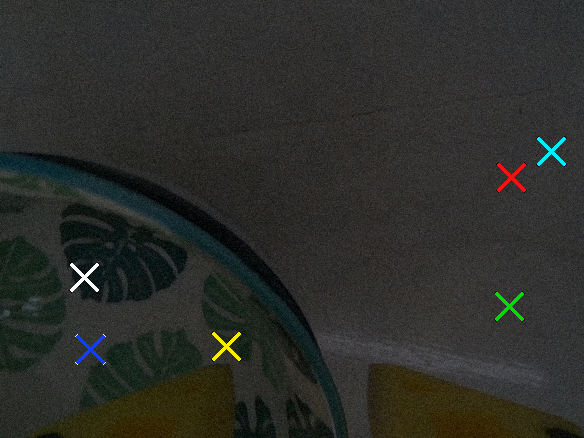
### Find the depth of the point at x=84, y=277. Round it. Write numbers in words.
Twelve centimetres

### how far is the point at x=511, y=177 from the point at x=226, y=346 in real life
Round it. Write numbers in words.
Ten centimetres

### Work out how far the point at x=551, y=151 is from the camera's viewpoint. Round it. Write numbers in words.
Thirteen centimetres

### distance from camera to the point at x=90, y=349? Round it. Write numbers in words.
Thirteen centimetres

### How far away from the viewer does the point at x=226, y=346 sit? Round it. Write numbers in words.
Twelve centimetres

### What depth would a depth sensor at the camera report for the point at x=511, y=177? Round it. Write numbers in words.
Thirteen centimetres

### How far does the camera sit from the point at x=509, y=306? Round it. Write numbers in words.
Fourteen centimetres

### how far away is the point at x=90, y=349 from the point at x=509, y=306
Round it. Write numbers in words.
Fourteen centimetres

